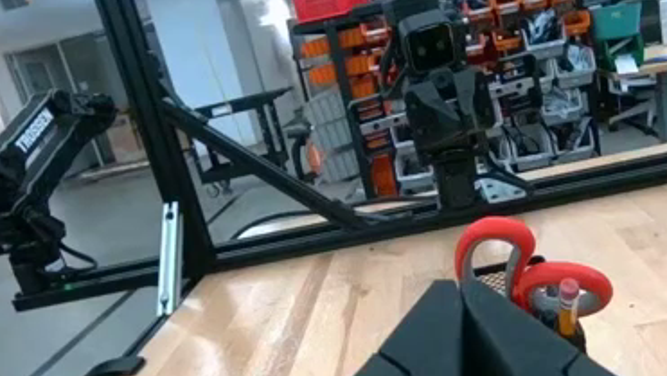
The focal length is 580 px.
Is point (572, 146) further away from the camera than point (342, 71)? No
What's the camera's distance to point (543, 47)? 2.1 metres, roughly.
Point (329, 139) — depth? Around 2.7 metres.
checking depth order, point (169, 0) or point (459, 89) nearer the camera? The closer one is point (459, 89).
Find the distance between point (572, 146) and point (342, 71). It comes to 1.0 metres.
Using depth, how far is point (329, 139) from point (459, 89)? Estimated: 2.2 metres.
